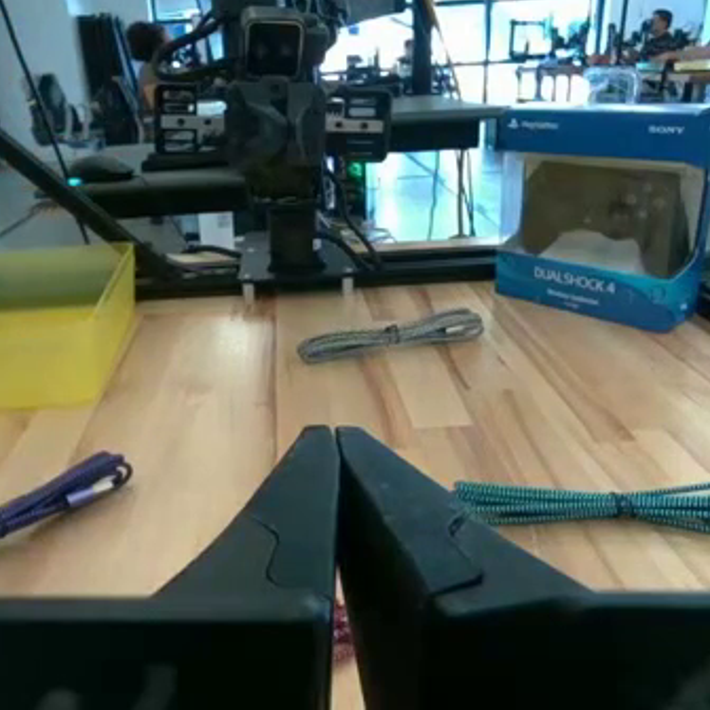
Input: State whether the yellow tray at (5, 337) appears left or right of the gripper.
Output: left
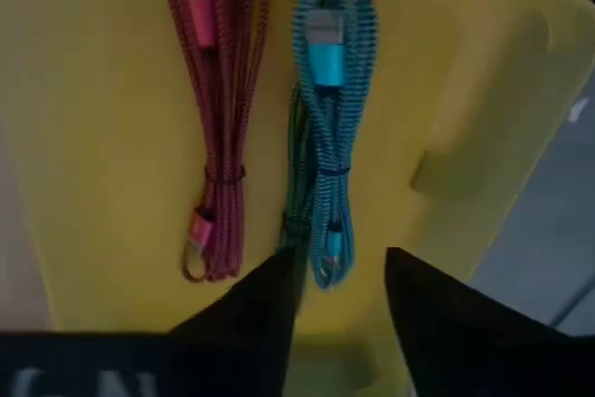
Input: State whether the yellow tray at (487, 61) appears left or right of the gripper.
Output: right
